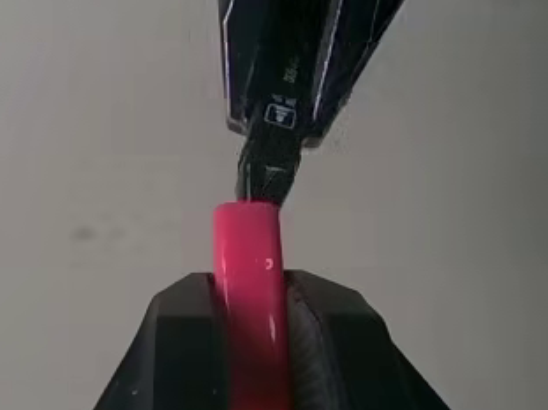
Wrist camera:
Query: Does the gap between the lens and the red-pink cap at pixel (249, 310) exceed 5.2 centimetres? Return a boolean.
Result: true
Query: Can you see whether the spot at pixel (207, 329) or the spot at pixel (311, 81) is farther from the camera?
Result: the spot at pixel (311, 81)
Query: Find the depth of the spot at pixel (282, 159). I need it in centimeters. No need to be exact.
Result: 11 centimetres
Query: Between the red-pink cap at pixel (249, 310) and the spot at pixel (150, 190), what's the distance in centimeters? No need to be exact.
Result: 13 centimetres
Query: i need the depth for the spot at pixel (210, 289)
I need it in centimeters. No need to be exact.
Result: 9 centimetres
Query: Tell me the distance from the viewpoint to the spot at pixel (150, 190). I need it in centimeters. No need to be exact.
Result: 22 centimetres
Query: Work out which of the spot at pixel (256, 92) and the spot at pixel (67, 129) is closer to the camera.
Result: the spot at pixel (256, 92)
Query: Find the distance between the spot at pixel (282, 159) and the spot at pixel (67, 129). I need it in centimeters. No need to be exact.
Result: 14 centimetres
